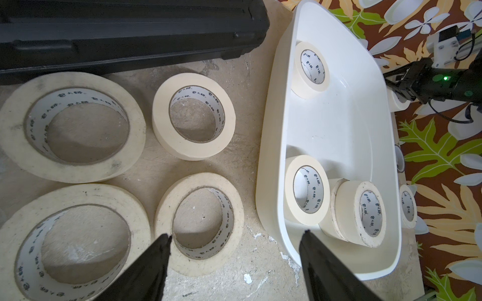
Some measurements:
From the current fingertip position, the art tape roll located at (184, 86) is reached by moving 76 millimetres left, 54 millimetres up and 183 millimetres forward.
Relative to where the gripper currently aims, the masking tape roll located at (194, 262) lies 53 millimetres left and 116 millimetres down.
The forward distance from the fingertips along the tool axis to the masking tape roll located at (194, 262) is 58 millimetres.
